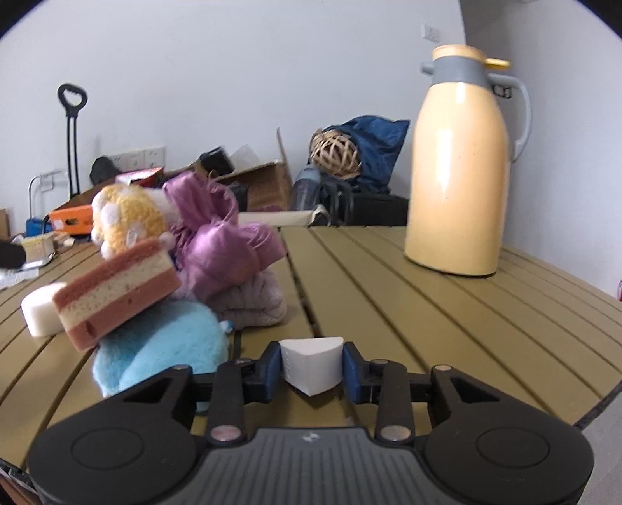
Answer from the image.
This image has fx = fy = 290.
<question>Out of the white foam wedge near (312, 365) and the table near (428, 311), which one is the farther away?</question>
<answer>the table</answer>
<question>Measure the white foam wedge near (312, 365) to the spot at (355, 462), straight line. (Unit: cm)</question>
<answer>7.0 centimetres</answer>
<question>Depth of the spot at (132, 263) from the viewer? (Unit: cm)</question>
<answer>12.9 centimetres</answer>
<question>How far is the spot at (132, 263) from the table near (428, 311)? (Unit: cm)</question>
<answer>23.2 centimetres</answer>
